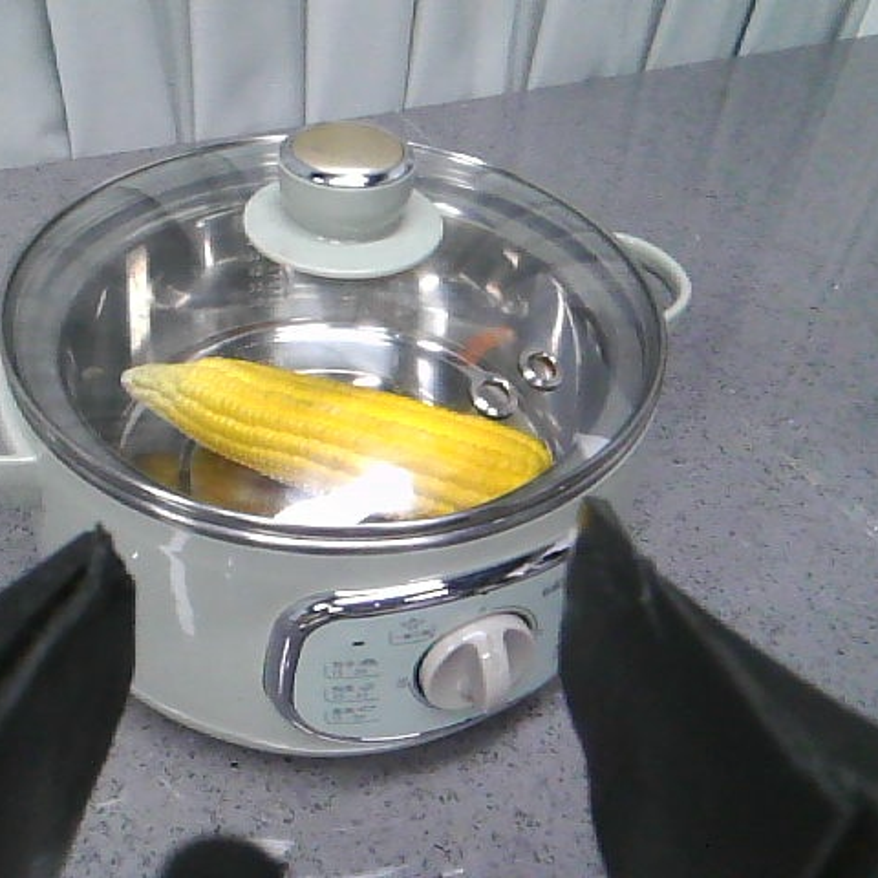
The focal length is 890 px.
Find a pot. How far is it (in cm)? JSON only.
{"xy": [319, 621], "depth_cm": 25.9}
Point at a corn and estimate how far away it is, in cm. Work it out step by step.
Location: (310, 430)
Edge pixels: (319, 493), (344, 385)
Apparent span = √((344 − 319)² + (493 − 385)²) = 111 px
True span ≈ 4.3 cm
Distance from the camera = focal length × true span ÷ apparent span = 890 × 4.3 ÷ 111 = 34.5 cm
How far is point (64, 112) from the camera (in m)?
0.655
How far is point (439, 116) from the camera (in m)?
0.776
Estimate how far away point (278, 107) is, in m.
0.735
